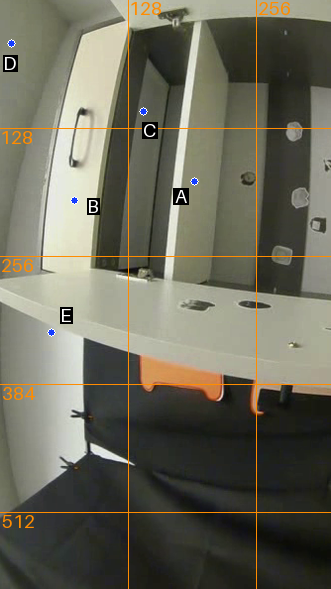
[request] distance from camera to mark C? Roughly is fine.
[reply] approx. 62cm
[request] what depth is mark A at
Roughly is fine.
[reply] approx. 51cm
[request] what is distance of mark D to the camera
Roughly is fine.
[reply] approx. 145cm
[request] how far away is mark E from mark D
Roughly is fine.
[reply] approx. 202cm
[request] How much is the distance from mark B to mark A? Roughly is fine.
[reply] approx. 26cm
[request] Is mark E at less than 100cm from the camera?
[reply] no
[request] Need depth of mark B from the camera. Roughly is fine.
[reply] approx. 56cm
